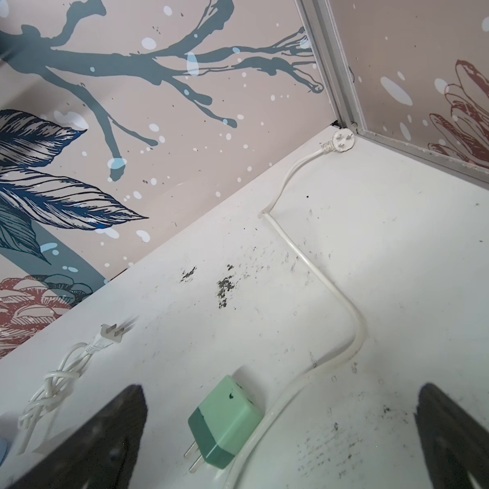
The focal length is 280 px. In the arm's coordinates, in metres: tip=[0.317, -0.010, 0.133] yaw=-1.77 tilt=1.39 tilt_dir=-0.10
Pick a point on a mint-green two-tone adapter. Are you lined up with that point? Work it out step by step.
Mint-green two-tone adapter: at (225, 423)
Going straight down, the gripper lands at: (374, 483)
Offset right in the picture ≈ -0.094 m
Offset up in the picture ≈ 0.038 m
Picture right, in the arm's axes = (cos(yaw), sin(yaw)) = (cos(-1.77), sin(-1.77)) = (-0.198, -0.980)
Picture up, in the arm's axes = (-sin(yaw), cos(yaw)) = (0.980, -0.198)
Move = offset right * picture right + offset up * picture up = -0.094 * (-0.198, -0.980) + 0.038 * (0.980, -0.198) = (0.056, 0.085) m
New position = tip + move = (0.317, -0.010) + (0.056, 0.085) = (0.373, 0.075) m
Distance to move = sqrt(0.056^2 + 0.085^2) = 0.102 m
Lined up (within 0.02 m)? 0.102 >= 0.02, so no
